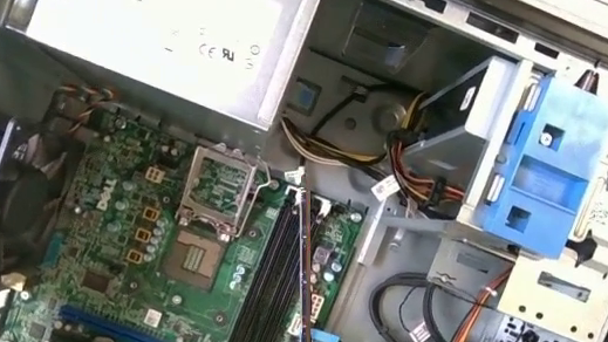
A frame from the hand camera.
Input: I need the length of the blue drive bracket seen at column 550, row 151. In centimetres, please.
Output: about 8.1 cm
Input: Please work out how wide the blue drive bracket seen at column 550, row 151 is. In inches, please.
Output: about 1.8 in
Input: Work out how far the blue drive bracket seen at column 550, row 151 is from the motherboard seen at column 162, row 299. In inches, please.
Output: about 11.4 in
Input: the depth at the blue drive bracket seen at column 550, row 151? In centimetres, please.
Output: about 22.6 cm
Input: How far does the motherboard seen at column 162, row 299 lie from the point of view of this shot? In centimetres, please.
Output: about 38.0 cm
